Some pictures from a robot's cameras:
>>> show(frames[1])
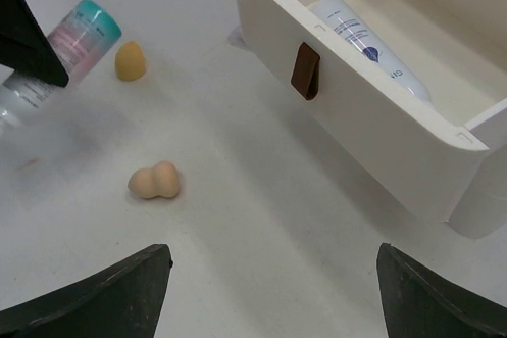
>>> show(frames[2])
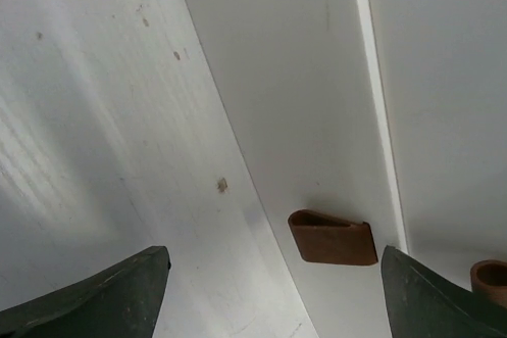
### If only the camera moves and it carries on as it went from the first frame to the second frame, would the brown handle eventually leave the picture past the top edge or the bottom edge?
The bottom edge.

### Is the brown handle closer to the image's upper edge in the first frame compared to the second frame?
Yes.

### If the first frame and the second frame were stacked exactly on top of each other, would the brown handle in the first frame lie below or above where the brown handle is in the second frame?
Above.

